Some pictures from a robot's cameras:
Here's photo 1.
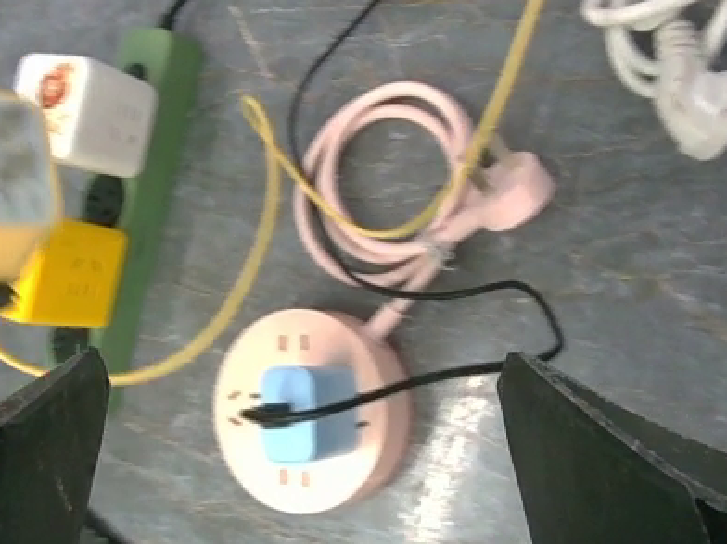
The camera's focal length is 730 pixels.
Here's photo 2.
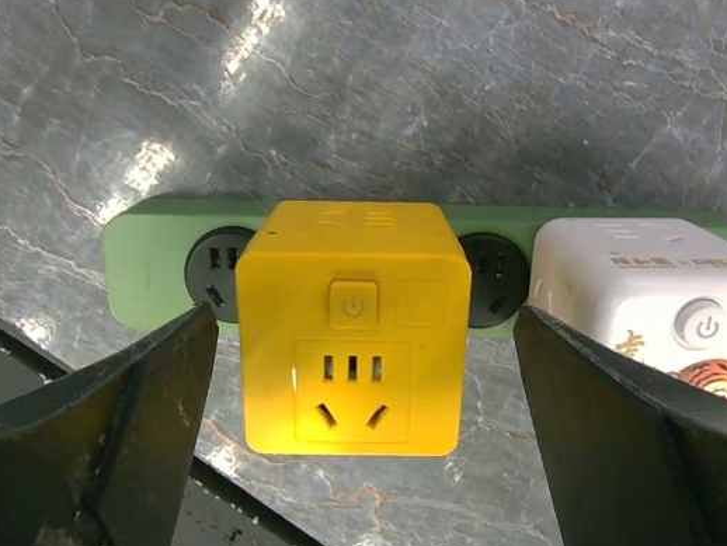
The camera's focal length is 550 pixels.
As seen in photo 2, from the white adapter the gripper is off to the left.
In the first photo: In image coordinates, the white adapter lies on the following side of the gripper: left.
